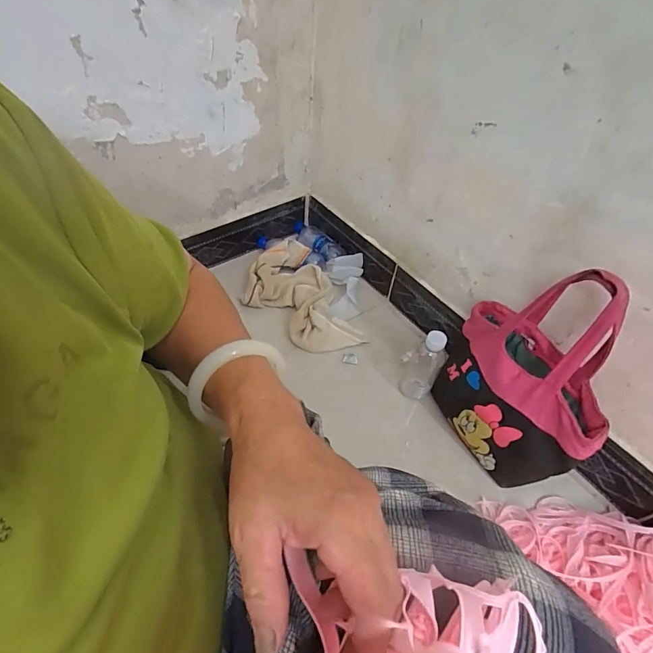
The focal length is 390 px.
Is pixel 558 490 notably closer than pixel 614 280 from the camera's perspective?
No

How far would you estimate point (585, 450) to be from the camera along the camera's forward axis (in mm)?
556

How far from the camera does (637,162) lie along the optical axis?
47.5cm

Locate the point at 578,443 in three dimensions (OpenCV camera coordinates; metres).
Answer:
(0.339, 0.160, 0.559)

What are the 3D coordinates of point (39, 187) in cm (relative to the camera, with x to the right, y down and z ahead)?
(-12.8, -6.1, 16.5)

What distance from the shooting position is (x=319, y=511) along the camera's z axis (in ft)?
0.613

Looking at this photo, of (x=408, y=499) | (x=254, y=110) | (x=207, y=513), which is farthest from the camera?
(x=254, y=110)

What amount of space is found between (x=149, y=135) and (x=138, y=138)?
0.062 feet

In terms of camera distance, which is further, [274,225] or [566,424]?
[274,225]

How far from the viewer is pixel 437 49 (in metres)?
0.592

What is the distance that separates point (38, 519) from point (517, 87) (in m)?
0.702

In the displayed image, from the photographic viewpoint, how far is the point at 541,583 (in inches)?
9.17

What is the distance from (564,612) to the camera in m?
0.223

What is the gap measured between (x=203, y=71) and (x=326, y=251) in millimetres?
461

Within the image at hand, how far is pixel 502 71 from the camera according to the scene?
22.32 inches

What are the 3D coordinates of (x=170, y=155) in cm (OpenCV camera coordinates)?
(-31.1, -33.5, 75.4)

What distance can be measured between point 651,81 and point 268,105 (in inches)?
24.55

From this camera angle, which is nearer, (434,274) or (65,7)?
(65,7)

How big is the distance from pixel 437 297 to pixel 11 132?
0.758 m

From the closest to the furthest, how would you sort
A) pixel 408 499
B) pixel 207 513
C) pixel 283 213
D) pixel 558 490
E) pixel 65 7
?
pixel 207 513 < pixel 408 499 < pixel 65 7 < pixel 558 490 < pixel 283 213

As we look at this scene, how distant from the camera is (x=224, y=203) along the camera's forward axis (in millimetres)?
887

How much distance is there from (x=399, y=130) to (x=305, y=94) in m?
0.226

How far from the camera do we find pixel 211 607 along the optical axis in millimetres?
233
